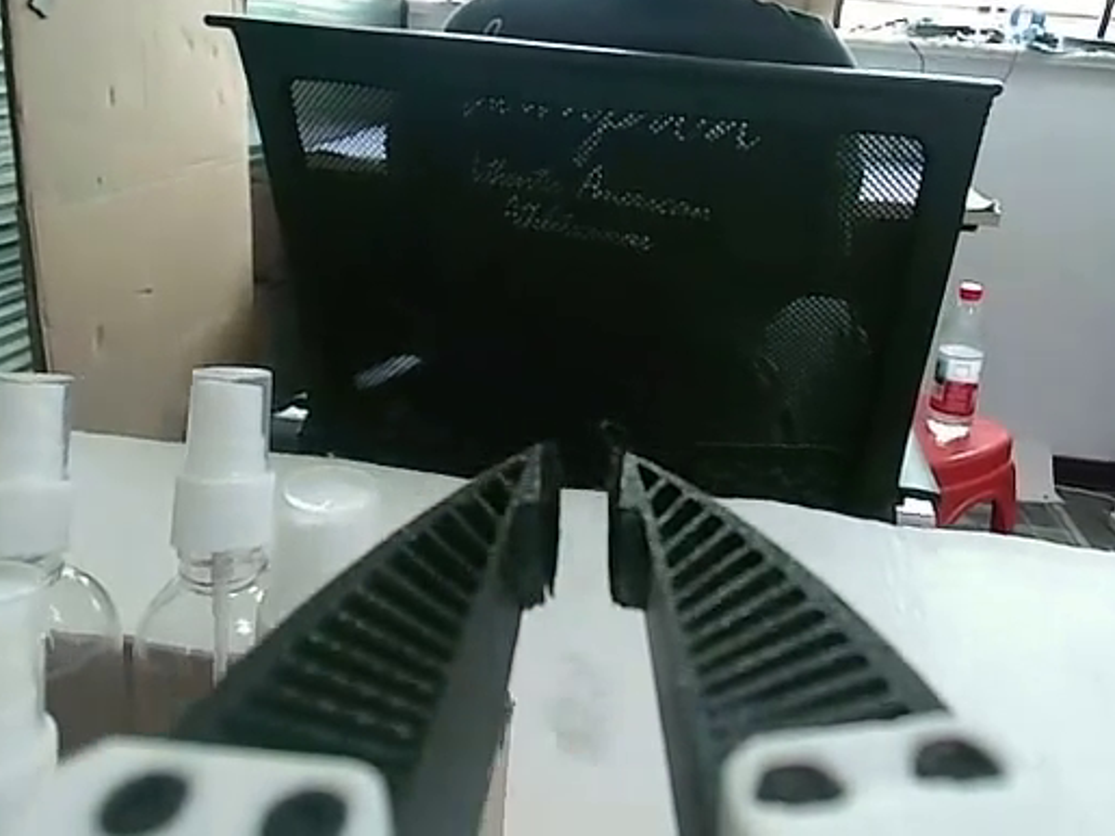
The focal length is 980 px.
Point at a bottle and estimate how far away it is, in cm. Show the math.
Pixel: (200, 620)
Endpoints: (173, 545), (266, 566)
Span in pixels = √((266 - 173)² + (566 - 545)²) = 95 px
Actual span ≈ 2.1 cm
Depth = focal length · actual span / span in pixels = 980 · 2.1 / 95 = 21.7 cm
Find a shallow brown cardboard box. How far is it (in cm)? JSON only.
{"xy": [128, 89], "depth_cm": 111.8}
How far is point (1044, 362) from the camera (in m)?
2.139
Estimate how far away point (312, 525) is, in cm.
43.7
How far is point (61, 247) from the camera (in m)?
1.052
